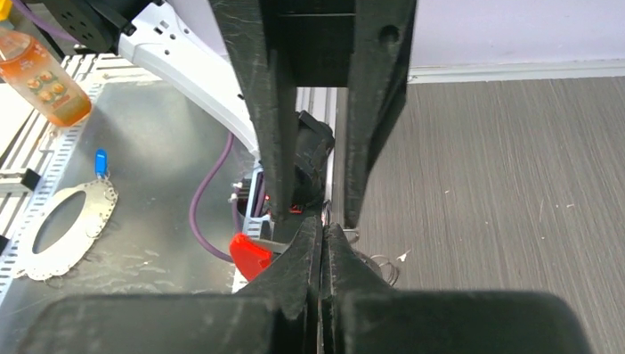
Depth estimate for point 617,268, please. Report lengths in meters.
0.459
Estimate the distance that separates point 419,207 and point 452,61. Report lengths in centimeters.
34.9
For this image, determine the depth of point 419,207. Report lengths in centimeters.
54.4
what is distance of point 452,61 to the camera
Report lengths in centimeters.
73.6
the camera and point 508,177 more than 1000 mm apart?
no
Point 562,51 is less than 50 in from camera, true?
yes
